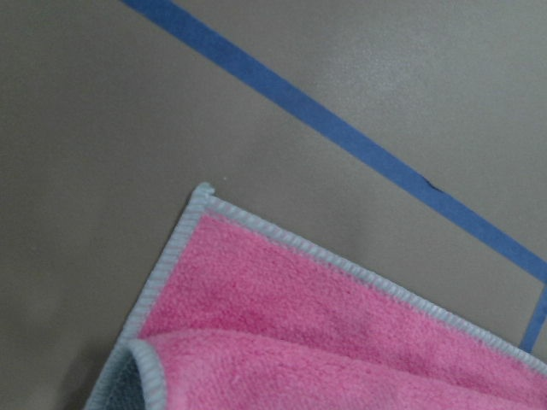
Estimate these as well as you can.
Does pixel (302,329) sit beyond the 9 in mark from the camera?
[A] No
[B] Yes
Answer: A
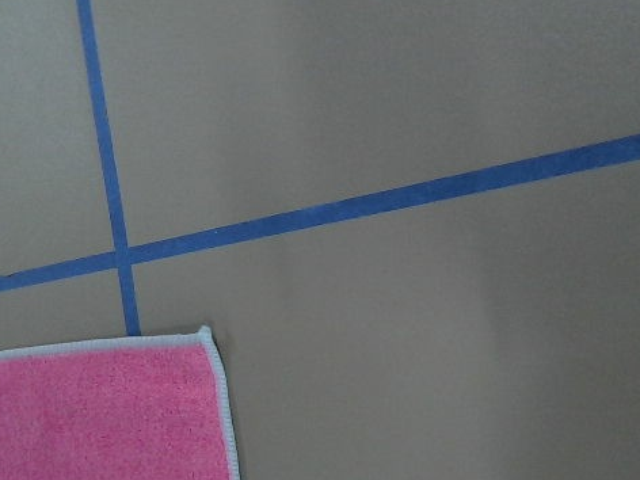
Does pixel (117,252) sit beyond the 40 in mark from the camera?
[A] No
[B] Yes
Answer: A
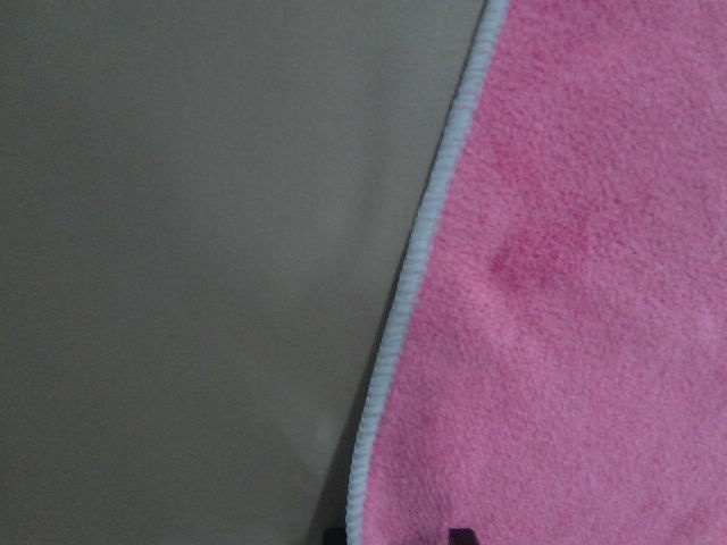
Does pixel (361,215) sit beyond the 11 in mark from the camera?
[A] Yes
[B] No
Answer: B
